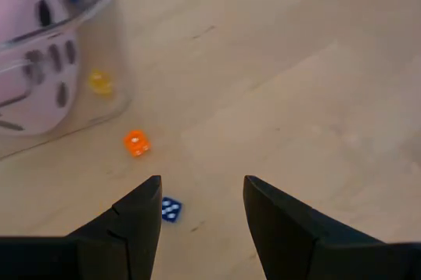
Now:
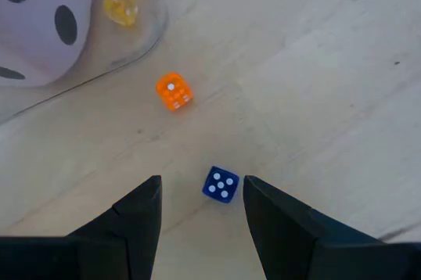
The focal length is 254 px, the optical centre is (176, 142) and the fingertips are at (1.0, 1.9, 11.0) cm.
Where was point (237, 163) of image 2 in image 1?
[181, 193]
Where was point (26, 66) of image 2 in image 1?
[30, 121]
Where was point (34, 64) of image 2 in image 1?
[35, 121]
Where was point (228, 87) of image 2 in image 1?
[175, 141]
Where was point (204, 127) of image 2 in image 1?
[158, 169]
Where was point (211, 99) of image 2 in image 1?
[164, 149]
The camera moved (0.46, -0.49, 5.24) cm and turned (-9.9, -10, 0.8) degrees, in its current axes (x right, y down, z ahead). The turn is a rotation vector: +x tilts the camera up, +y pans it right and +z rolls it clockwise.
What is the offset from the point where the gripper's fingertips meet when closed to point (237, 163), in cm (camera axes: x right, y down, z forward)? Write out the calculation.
Same point in image 1: (181, 193)
Lens distortion: small, but the point shifts too little to triangulate reliably
Depth ≈ 12.8 cm
Right of the camera = (x - centre x) × depth / focal length = (237 - 176) × 12.8 / 254 = 3.1 cm
Down from the camera = (y - centre y) × depth / focal length = (163 - 142) × 12.8 / 254 = 1.1 cm
Offset = (right, down, depth) - fingertips = (3.1, 1.1, 12.8) - (1.0, 1.9, 11.0) = (2.1, -0.8, 1.8) cm
Between the fingers? no
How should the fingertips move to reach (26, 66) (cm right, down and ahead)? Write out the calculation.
Same point in image 1: (30, 121)
Lens distortion: small
With the camera's turn undone = (30, 121) rotated by (9.9, 10, -0.8) degrees = (81, 81)
Disparity in x = 81 - 26 = 55 px
Pixels from centre = 81 - 176 = -95 px
Depth = (focal length × move right - pixels from centre × move ahead) / disparity = (254 × 0.46 - (-95) × 5.24) / 55 = (116.84 - (-497.8)) / 55 = 614.64 / 55 = 11.2 cm
Right of the camera = (x - centre x) × depth / focal length = (26 - 176) × 11.2 / 254 = -6.6 cm
Down from the camera = (y - centre y) × depth / focal length = (66 - 142) × 11.2 / 254 = -3.4 cm
Offset = (right, down, depth) - fingertips = (-6.6, -3.4, 11.2) - (1.0, 1.9, 11.0) = (-7.6, -5.3, 0.2) cm
Between the fingers? no
